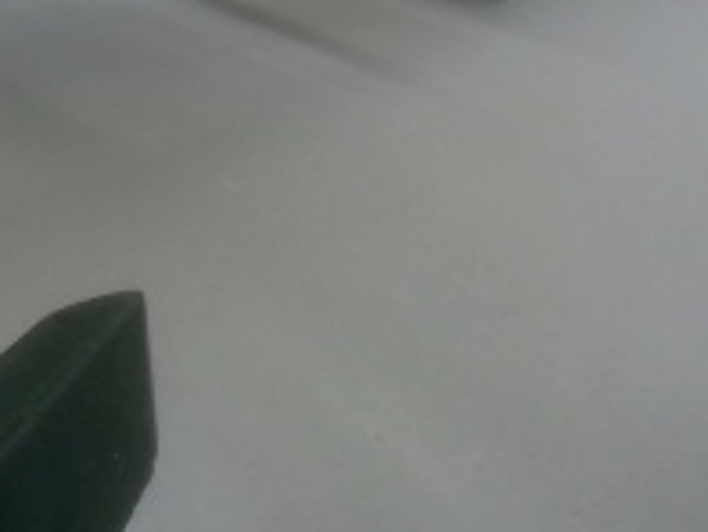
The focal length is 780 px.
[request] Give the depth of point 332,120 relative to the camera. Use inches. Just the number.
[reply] 10.8
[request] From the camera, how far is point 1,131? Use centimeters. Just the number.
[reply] 27.8
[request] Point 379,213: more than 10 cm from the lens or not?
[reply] Yes
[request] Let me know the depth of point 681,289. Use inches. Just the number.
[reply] 8.0
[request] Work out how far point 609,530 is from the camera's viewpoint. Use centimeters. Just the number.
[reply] 15.5
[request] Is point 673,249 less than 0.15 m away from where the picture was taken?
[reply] No
